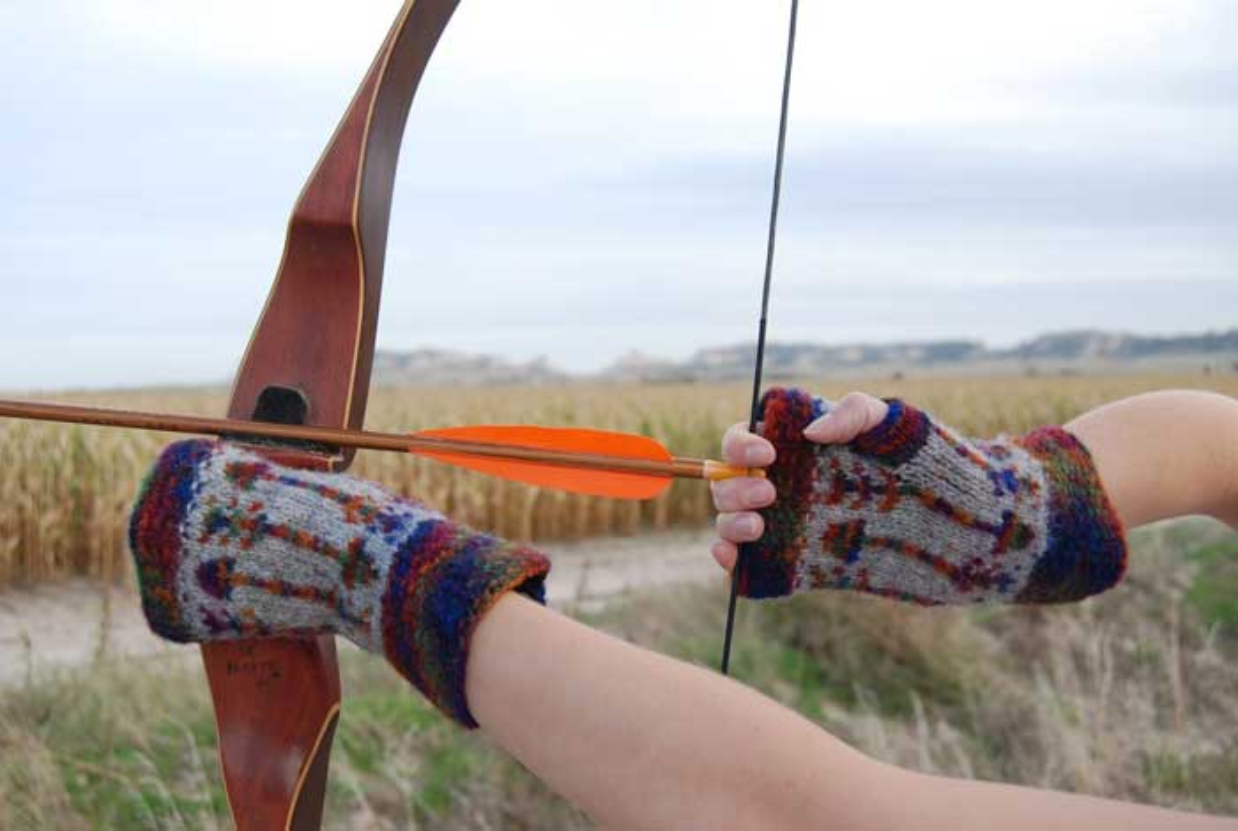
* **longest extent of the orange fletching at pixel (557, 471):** 121 mm
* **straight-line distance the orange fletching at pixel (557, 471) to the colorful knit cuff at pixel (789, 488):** 109 mm
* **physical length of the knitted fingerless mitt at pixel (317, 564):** 182 mm
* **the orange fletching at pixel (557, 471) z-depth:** 841 mm
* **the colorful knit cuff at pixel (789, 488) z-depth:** 849 mm
